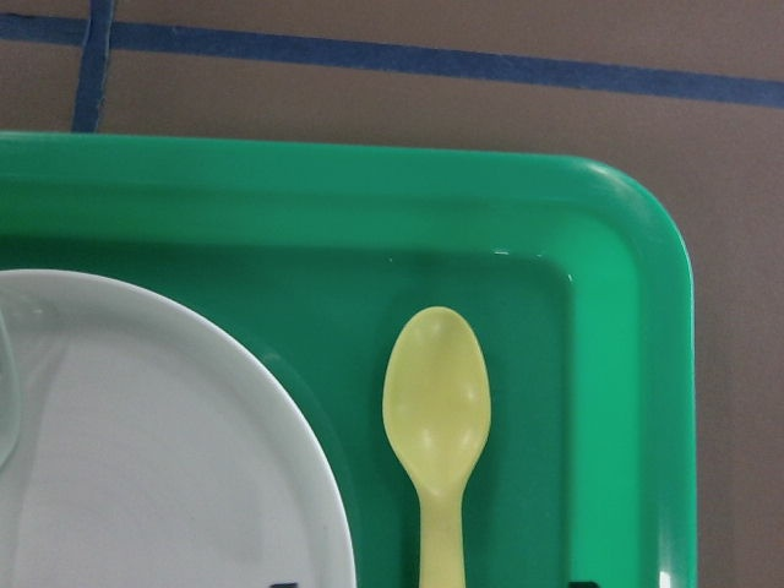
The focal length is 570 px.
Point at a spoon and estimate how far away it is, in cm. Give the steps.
Position in the image: (436, 391)
Edges: (392, 447), (483, 447)
Span in the image = 483 - 392 = 91 px
Real span ≈ 2.8 cm
Distance from the camera = focal length * real span / span in the image = 570 * 2.8 / 91 = 17.5 cm
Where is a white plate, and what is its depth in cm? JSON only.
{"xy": [164, 466], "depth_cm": 17.5}
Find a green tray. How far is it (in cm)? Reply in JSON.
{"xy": [309, 248], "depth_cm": 18.8}
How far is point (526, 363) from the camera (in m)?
0.189
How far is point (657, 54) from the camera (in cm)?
20.3
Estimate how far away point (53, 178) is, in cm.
16.0
